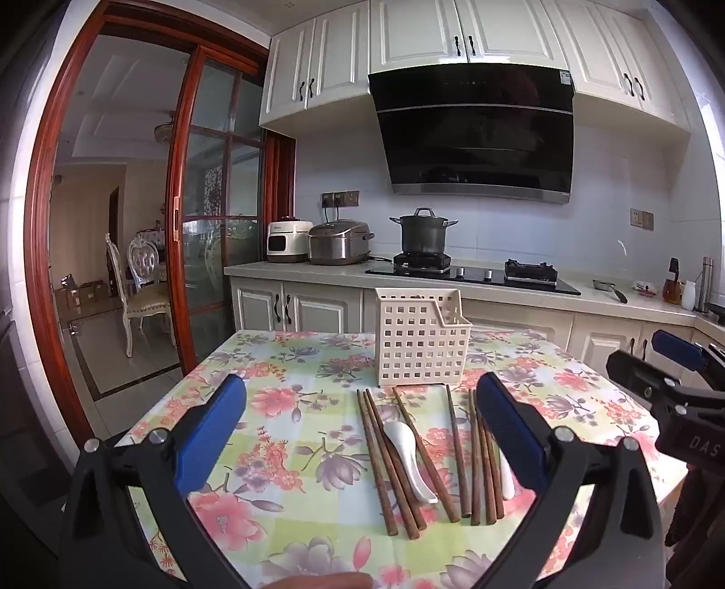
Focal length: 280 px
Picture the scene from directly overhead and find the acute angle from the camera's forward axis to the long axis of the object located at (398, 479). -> 9°.
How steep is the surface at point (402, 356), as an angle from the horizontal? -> 87°.
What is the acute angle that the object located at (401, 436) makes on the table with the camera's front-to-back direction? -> 14°.
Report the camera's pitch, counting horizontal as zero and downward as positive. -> 12°.
